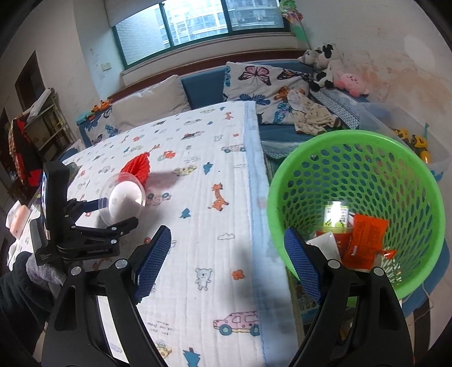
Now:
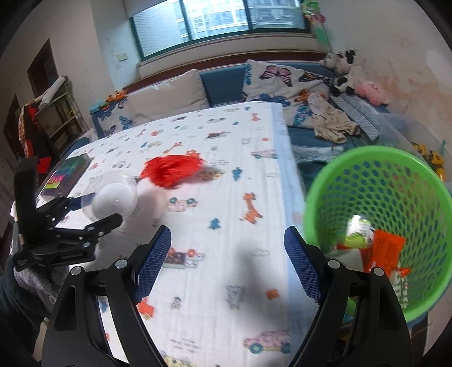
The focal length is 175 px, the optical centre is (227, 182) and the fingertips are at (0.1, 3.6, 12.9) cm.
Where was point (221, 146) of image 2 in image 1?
[195, 145]
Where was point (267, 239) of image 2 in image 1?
[233, 224]
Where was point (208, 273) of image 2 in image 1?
[178, 258]
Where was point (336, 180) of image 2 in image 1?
[303, 165]
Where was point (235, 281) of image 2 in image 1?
[203, 264]
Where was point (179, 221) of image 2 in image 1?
[155, 214]
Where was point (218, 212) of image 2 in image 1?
[189, 203]
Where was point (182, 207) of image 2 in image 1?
[158, 201]
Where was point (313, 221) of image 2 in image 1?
[277, 205]
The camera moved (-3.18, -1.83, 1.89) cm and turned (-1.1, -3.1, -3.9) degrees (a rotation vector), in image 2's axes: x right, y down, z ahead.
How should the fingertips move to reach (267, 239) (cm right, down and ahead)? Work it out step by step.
Same point in image 1: (233, 224)
Lens distortion: too large to triangulate
Estimated depth ≈ 19.3 cm
Right of the camera ≈ 4.7 cm
Down from the camera ≈ 6.7 cm
From the fingertips = (right, down, depth) - fingertips = (4.7, 6.7, 19.3) - (0.1, 3.6, 12.9) = (4.6, 3.1, 6.4) cm
Would the fingertips close on that exact spot? no
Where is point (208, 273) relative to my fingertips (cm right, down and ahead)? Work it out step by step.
Same point in image 1: (178, 258)
Lens distortion: too large to triangulate
Estimated depth ≈ 17.6 cm
Right of the camera ≈ -2.2 cm
Down from the camera ≈ 10.2 cm
From the fingertips = (right, down, depth) - fingertips = (-2.2, 10.2, 17.6) - (0.1, 3.6, 12.9) = (-2.3, 6.6, 4.7) cm
Would the fingertips close on that exact spot? no
